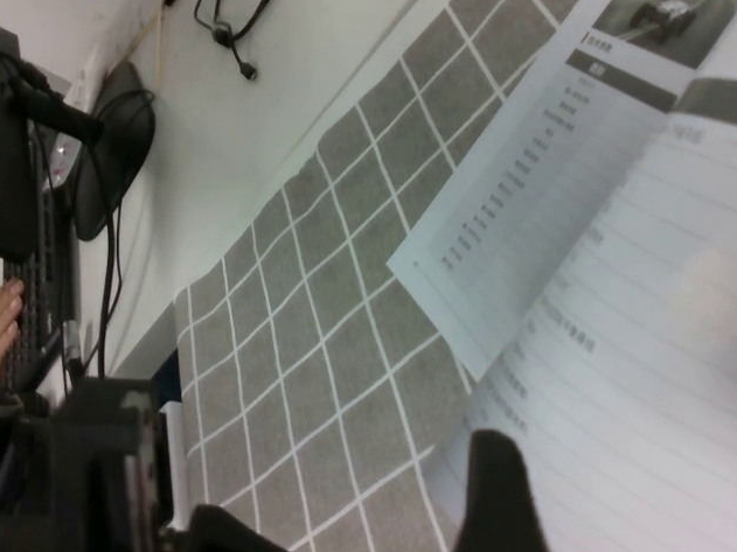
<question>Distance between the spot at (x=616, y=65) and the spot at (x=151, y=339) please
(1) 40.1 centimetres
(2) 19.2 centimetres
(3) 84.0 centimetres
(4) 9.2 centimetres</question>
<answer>(1)</answer>
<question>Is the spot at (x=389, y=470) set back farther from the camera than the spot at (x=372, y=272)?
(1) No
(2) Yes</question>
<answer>(1)</answer>
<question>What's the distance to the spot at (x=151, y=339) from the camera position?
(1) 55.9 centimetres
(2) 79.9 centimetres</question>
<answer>(1)</answer>
